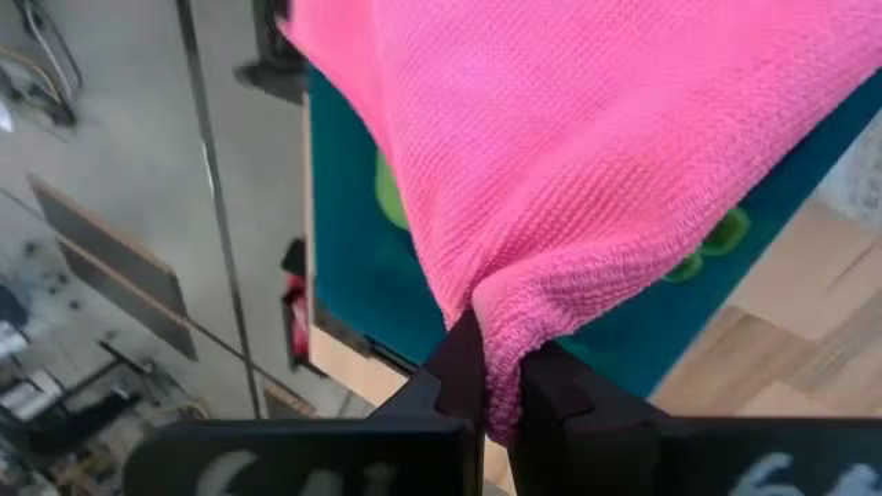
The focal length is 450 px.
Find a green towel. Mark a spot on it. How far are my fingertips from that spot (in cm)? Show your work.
Where the fingertips would meet: pixel (486, 330), depth ≈ 11.0 cm
Green towel: pixel (390, 207), depth ≈ 26.1 cm
Ahead = object depth − fingertip depth = 26.1 − 11.0 = 15.1 cm
Right of the fingertips ≈ -4.2 cm
Down from the fingertips ≈ -4.6 cm
Distance = √(ahead² + right² + down²) = √(15.1² + (-4.2)² + (-4.6)²) = 16.3 cm
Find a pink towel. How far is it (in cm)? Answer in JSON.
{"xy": [503, 331], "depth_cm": 8.5}
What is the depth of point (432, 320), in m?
0.301
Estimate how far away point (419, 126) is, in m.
0.144
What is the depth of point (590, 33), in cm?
14.2
